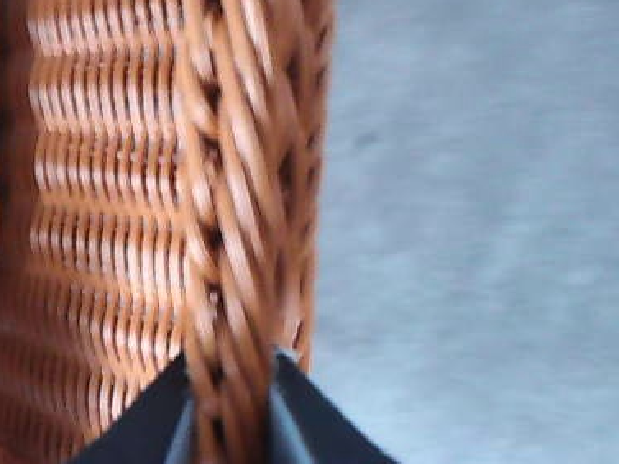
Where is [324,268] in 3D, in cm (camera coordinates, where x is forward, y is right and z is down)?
(30.3, 0.6, 1.5)

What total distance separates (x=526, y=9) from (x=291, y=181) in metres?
0.18

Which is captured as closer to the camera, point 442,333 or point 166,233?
point 166,233

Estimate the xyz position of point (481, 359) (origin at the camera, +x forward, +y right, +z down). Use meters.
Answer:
(0.283, 0.064, 0.048)

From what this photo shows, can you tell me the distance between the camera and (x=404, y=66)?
28.5 cm

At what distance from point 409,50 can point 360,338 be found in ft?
0.37

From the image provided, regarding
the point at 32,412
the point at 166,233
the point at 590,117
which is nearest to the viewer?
the point at 166,233

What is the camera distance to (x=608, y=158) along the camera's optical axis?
0.26 m

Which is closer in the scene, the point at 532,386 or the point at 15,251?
the point at 15,251

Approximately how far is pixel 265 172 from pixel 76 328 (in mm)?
112

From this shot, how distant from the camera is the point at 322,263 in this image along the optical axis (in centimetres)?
30.3

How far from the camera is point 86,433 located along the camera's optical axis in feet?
0.64

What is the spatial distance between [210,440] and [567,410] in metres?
0.21

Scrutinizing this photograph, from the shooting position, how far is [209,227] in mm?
112

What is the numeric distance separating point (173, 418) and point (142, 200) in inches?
3.52

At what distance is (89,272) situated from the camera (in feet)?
0.63

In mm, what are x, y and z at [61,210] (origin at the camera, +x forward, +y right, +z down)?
(199, -68, -6)

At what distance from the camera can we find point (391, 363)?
0.30 m

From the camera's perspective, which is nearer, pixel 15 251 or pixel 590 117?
pixel 15 251

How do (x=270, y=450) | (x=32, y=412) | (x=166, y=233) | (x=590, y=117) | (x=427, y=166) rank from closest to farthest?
(x=270, y=450), (x=166, y=233), (x=32, y=412), (x=590, y=117), (x=427, y=166)

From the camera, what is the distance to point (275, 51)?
10.6 centimetres

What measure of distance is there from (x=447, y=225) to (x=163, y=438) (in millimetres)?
205

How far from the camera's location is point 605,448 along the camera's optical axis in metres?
0.27
